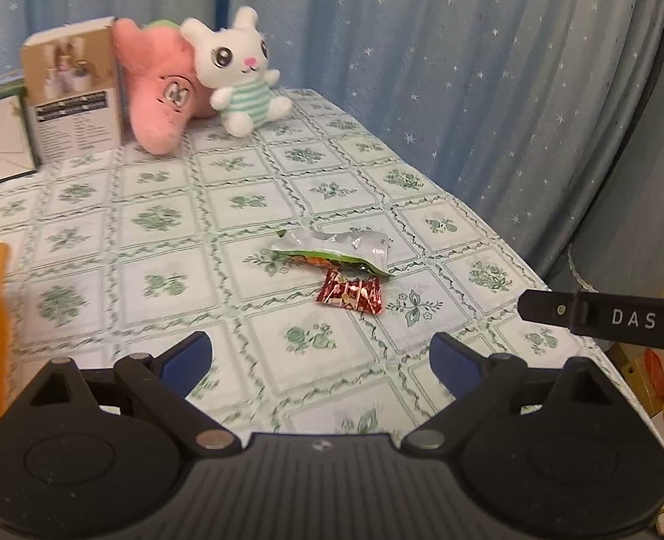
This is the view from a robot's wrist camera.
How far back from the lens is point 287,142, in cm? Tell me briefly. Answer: Point 287,142 is at a depth of 49.3cm.
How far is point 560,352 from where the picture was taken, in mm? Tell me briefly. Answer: Point 560,352 is at a depth of 296mm.
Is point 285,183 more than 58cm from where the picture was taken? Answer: No
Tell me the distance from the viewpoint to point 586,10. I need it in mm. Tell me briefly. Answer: Point 586,10 sits 605mm from the camera.
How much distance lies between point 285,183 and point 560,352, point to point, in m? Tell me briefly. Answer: Point 560,352 lies at a distance from point 285,183 of about 0.356m.
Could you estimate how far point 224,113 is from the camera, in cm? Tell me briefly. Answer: Measured from the camera, point 224,113 is 45.9cm away.
